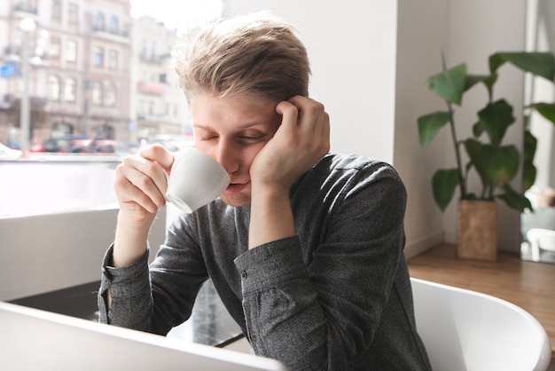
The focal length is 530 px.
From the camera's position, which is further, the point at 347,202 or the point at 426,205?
the point at 426,205

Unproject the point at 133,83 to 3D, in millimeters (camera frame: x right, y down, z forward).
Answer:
(-540, -381, 1996)

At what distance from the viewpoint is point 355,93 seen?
7.49ft

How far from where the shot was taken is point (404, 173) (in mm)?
2350

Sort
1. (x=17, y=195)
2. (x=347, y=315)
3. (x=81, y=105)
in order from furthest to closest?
(x=81, y=105) → (x=17, y=195) → (x=347, y=315)

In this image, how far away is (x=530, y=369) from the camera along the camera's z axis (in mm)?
697

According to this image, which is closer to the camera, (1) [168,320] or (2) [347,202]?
(2) [347,202]

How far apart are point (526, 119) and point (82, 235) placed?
2154mm

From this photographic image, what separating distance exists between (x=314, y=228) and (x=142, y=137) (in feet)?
4.10

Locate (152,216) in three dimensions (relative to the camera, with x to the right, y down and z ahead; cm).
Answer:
(-22, 5, 94)

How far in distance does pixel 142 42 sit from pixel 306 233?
1397mm

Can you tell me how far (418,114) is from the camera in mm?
2443

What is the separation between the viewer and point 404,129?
2.31m

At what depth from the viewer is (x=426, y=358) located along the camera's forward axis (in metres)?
0.92

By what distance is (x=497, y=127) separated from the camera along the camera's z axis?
7.59 ft

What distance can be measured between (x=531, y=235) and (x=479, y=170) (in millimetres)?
418

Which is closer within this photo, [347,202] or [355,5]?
[347,202]

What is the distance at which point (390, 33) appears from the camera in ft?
7.16

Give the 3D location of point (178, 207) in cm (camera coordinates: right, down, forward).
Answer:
(-15, 3, 80)

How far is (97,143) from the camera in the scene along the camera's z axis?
1792mm

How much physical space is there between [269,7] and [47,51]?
1158mm

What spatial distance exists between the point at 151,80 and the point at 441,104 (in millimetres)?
1456

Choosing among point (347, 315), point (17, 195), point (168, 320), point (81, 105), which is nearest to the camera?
point (347, 315)
